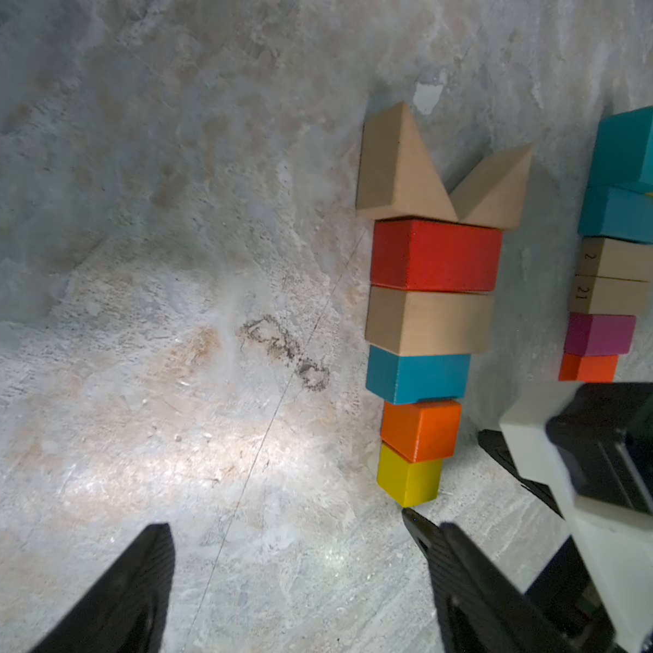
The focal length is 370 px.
Question: Planning a pinch grasp: is the orange cube at 419,427 narrower than the 7.3 cm finger gap? Yes or no?
Answer: yes

Question: Estimate how far the pink cube at 597,334 lies from the orange cube at 419,427 in the physical scene. No need to be exact.
Answer: roughly 18 cm

